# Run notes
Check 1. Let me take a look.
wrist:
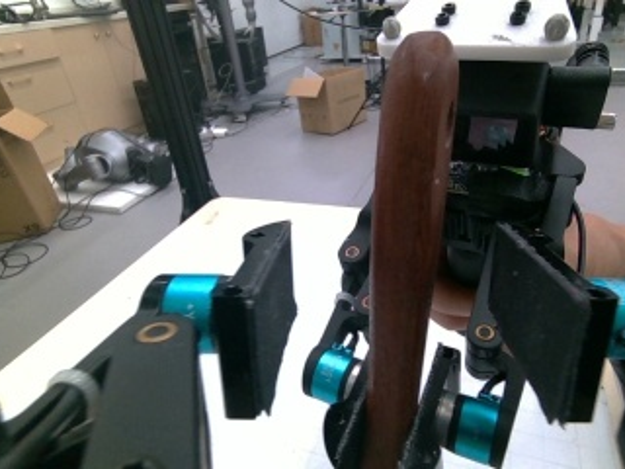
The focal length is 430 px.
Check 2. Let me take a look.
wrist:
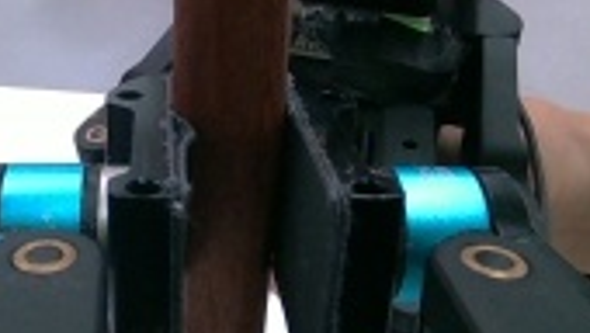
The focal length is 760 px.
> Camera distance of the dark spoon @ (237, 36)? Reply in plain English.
Roughly 9 centimetres.
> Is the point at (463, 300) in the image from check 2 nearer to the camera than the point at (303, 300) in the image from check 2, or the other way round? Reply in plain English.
That would be the point at (463, 300) in the image from check 2.
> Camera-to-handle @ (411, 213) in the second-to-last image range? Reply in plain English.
It's about 7 centimetres away.
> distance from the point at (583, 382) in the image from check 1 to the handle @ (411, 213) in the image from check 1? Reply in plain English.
The distance is about 4 centimetres.
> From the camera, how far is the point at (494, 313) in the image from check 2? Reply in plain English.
Looks like 7 centimetres.
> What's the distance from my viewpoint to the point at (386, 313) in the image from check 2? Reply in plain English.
Depth: 9 centimetres.
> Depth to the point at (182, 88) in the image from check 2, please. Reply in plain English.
That's 9 centimetres.
